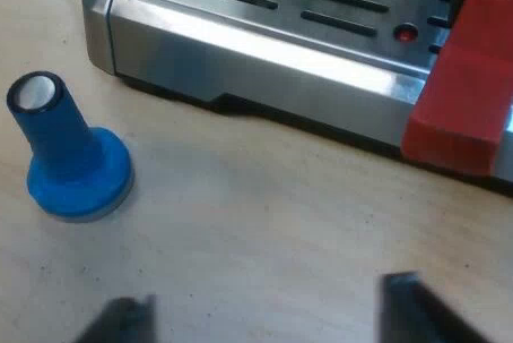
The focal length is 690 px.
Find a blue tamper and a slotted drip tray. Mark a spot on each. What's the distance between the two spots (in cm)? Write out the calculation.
Blue tamper: pixel (70, 149), depth ~ 31.2 cm
Slotted drip tray: pixel (258, 2), depth ~ 33.2 cm
Gap across the image ~ 11.1 cm
Depth gap = 33.2 - 31.2 = 2.0 cm
Straight-line distance = sqrt(gap across the image**2 + depth gap**2) = sqrt(11.1**2 + 2.0**2) = 11.3 cm
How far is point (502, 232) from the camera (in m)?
0.317
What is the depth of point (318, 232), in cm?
32.5
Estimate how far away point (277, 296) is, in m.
0.309
